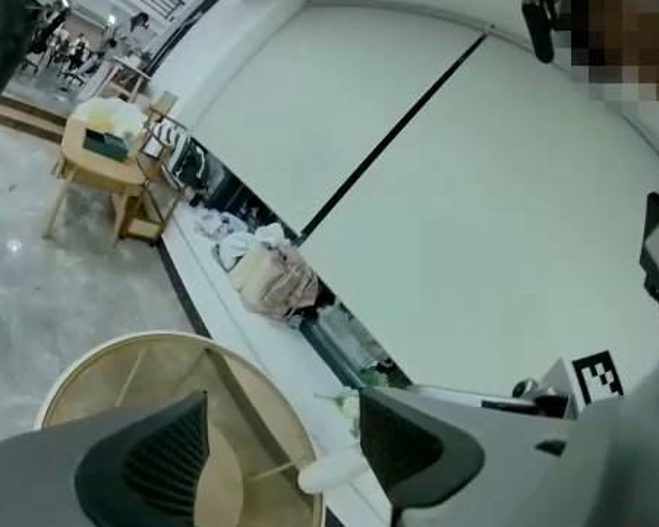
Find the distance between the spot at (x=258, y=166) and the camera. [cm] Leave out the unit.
134
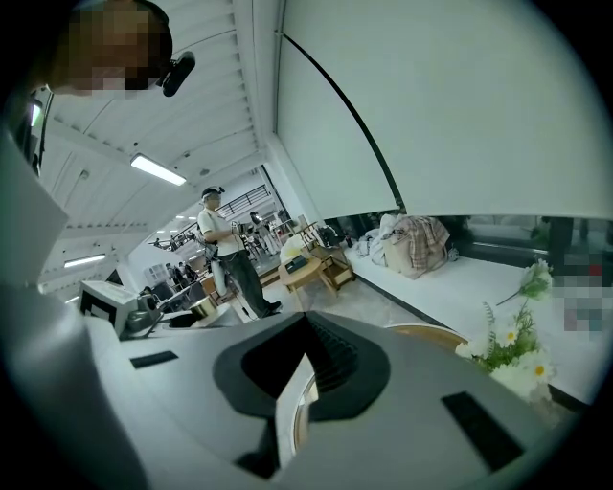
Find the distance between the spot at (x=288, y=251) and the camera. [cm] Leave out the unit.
325
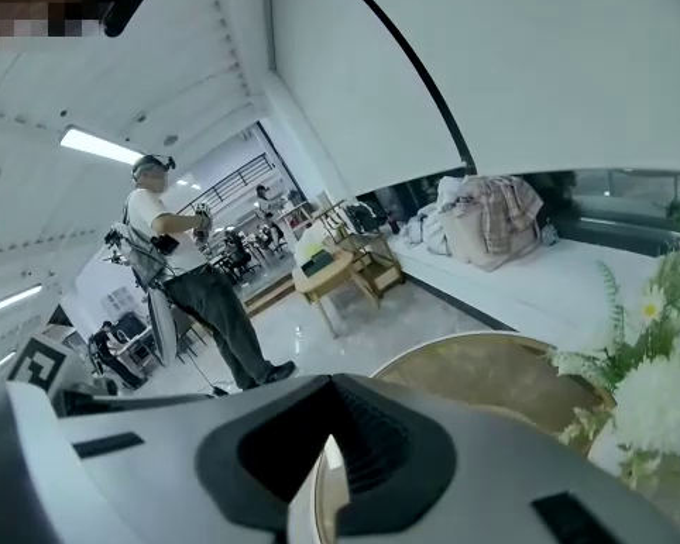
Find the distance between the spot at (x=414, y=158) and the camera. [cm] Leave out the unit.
107
